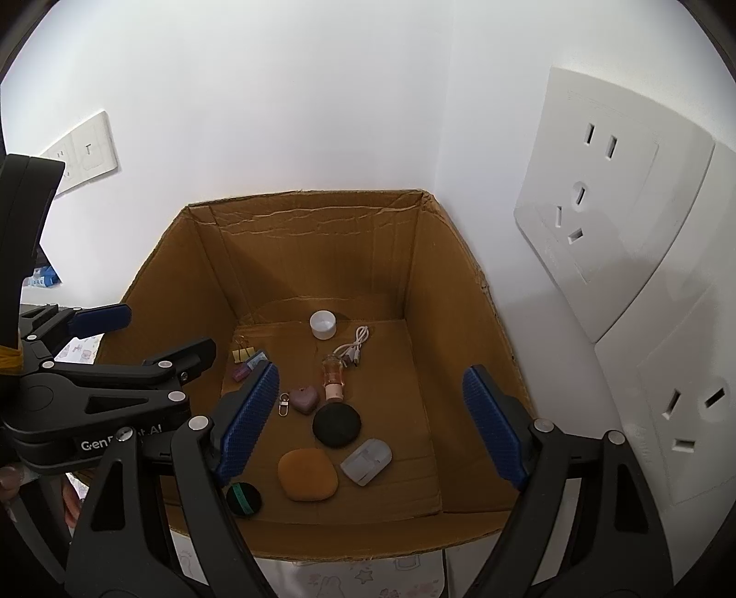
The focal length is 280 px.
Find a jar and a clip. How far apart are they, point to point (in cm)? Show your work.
Jar: pixel (323, 324), depth ≈ 38.5 cm
Clip: pixel (244, 353), depth ≈ 36.3 cm
Offset across the image ≈ 11.9 cm
Depth offset = 38.5 - 36.3 = 2.2 cm
Total distance = √(offset across the image² + depth offset²) = √(11.9² + 2.2²) = 12.1 cm
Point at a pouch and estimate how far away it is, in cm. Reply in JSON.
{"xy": [307, 473], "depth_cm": 25.5}
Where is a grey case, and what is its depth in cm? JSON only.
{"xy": [366, 460], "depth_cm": 27.0}
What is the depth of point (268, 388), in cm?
10.0
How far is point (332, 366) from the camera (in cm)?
34.9
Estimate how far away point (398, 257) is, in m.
0.346
